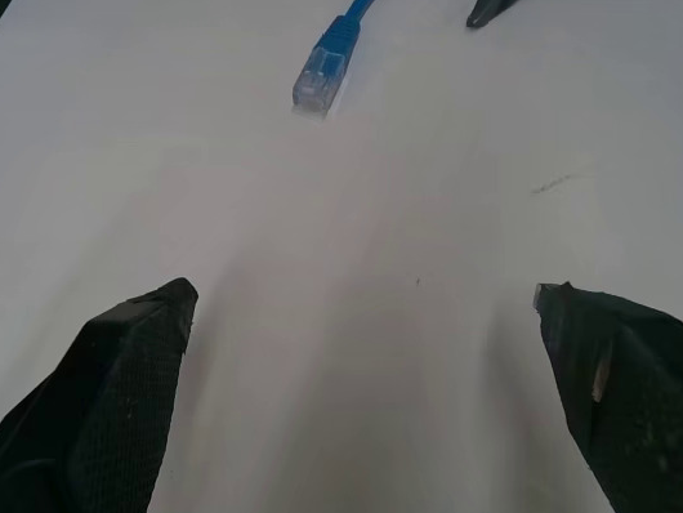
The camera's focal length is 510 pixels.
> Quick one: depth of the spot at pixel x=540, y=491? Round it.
Its depth is about 11 cm.
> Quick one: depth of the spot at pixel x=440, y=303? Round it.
Its depth is about 14 cm.
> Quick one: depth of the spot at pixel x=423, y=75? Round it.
Its depth is about 17 cm.
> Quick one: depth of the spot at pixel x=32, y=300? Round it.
Its depth is about 14 cm.
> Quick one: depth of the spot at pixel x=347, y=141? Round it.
Its depth is about 16 cm.
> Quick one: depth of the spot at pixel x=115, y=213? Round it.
Its depth is about 15 cm.
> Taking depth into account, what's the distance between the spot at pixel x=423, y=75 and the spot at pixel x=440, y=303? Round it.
Close to 8 cm.
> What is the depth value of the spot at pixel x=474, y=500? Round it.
It's roughly 11 cm from the lens.
